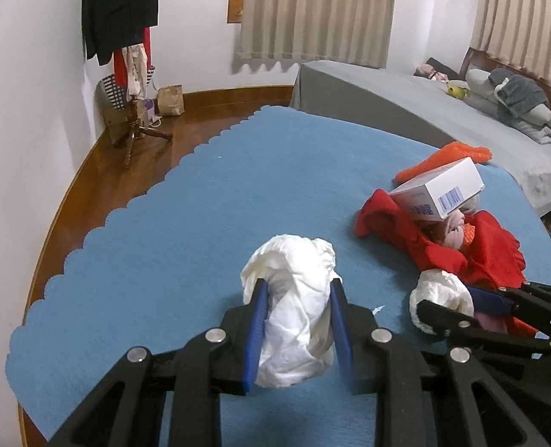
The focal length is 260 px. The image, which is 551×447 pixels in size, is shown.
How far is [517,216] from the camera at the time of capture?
0.954 ft

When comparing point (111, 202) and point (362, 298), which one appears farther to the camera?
point (111, 202)

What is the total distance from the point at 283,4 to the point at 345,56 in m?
0.851

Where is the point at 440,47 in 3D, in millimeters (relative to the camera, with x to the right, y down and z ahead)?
(2064, -2294, 2309)

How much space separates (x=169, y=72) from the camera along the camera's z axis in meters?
1.893

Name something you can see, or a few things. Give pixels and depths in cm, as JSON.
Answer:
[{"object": "blue cloth", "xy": [168, 221], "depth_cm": 26.1}, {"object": "coat rack", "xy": [132, 130], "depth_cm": 139.4}, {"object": "crumpled white tissue", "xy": [292, 285], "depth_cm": 10.2}, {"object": "grey bed", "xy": [425, 114], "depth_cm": 90.4}]

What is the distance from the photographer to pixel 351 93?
130.7 cm

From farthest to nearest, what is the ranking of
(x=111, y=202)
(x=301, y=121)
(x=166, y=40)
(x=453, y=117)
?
1. (x=166, y=40)
2. (x=111, y=202)
3. (x=453, y=117)
4. (x=301, y=121)

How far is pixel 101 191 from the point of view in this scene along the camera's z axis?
120.0 cm

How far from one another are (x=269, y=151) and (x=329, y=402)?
337 millimetres

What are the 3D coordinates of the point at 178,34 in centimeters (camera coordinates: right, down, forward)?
(-86.5, -158.5, 168.7)

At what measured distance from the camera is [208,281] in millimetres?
206

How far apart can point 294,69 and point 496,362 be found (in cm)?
263.5

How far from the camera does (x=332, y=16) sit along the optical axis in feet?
6.084

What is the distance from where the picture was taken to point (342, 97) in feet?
4.571

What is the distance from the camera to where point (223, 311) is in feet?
0.609

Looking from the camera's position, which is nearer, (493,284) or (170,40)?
(493,284)

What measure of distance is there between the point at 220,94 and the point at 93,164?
1354 millimetres
